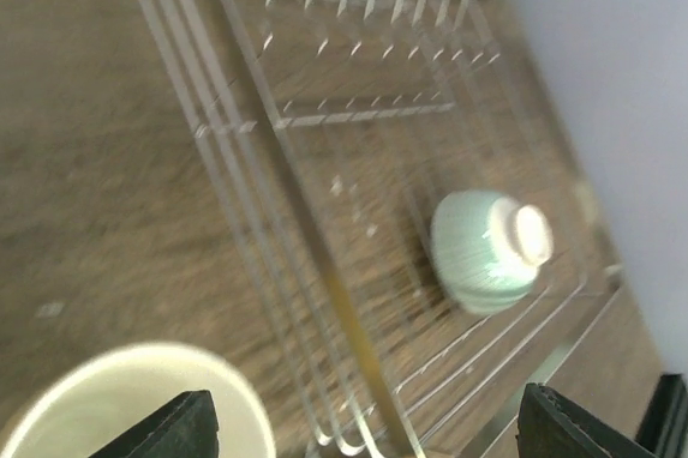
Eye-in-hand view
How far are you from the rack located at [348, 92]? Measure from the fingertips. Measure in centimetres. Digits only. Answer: 35.5
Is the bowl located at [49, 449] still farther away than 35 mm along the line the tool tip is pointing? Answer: Yes
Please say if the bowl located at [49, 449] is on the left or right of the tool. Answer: left
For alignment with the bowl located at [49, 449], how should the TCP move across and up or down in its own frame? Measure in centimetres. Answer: left 13.9 / down 9.5
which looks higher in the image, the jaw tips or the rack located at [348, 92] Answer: The rack located at [348, 92]
